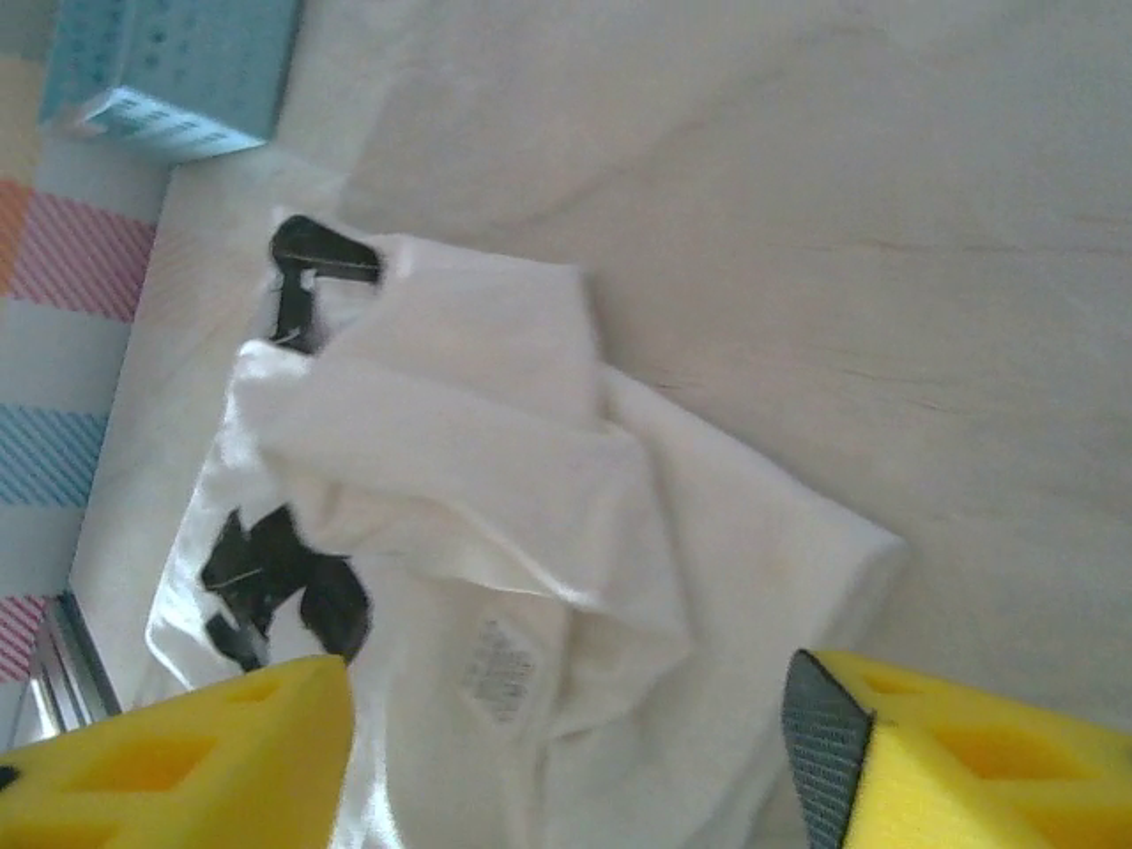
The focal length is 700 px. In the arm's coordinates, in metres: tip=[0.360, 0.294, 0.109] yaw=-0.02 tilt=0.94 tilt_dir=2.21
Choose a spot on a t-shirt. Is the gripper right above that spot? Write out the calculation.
T-shirt: at (480, 480)
Spot straight below the gripper: (824, 642)
Gap right in the image ≈ -0.066 m
Gap up in the image ≈ 0.041 m
Image right, in the arm's axes = (cos(yaw), sin(yaw)) = (cos(-0.02), sin(-0.02)) = (1.000, -0.020)
Image up, in the arm's axes = (-sin(yaw), cos(yaw)) = (0.020, 1.000)
Move = gap right · image right + gap up · image up = -0.066 · (1.000, -0.020) + 0.041 · (0.020, 1.000) = (-0.065, 0.042) m
Goal = tip + move = (0.360, 0.294) + (-0.065, 0.042) = (0.295, 0.336) m
Distance to move = √((-0.065)² + 0.042²) = 0.077 m
Lined up (within 0.02 m)? 0.077 ≥ 0.02, so no
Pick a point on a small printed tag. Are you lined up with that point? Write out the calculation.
Small printed tag: at (499, 664)
Spot straight below the gripper: (824, 642)
Gap right in the image ≈ -0.088 m
Gap up in the image ≈ -0.008 m
Image right, in the arm's axes = (cos(yaw), sin(yaw)) = (cos(-0.02), sin(-0.02)) = (1.000, -0.020)
Image up, in the arm's axes = (-sin(yaw), cos(yaw)) = (0.020, 1.000)
Move = gap right · image right + gap up · image up = -0.088 · (1.000, -0.020) + (-0.008) · (0.020, 1.000) = (-0.088, -0.006) m
Goal = tip + move = (0.360, 0.294) + (-0.088, -0.006) = (0.272, 0.288) m
Distance to move = √((-0.088)² + (-0.006)²) = 0.088 m
Lined up (within 0.02 m)? 0.088 ≥ 0.02, so no
